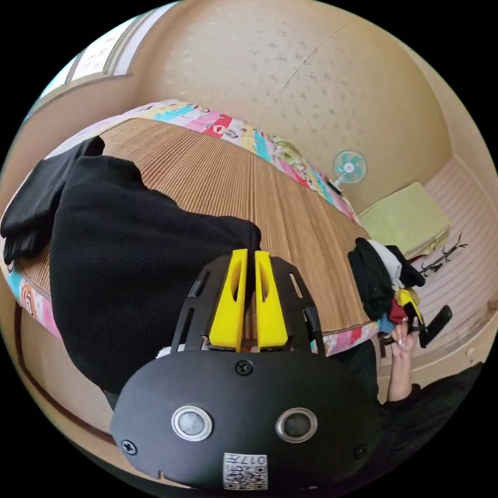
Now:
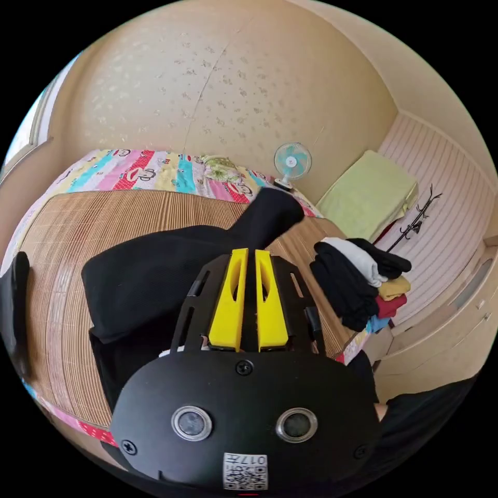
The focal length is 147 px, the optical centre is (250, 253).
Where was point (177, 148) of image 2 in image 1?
[253, 122]
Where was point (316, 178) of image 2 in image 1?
[364, 190]
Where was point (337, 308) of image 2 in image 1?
[362, 294]
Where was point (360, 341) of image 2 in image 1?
[372, 329]
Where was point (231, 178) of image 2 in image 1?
[296, 164]
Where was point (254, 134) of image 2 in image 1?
[323, 133]
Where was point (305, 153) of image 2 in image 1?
[363, 164]
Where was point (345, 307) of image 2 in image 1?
[368, 295]
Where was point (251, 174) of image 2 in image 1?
[311, 167]
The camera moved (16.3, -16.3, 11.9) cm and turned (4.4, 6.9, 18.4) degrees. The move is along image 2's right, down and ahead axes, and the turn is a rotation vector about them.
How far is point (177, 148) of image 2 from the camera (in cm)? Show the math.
Same point in image 1: (253, 122)
Lens distortion: too large to triangulate
Estimated depth ≈ 103.5 cm
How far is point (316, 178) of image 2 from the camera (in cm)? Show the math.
Same point in image 1: (364, 190)
Lens distortion: too large to triangulate
Estimated depth ≈ 158.0 cm
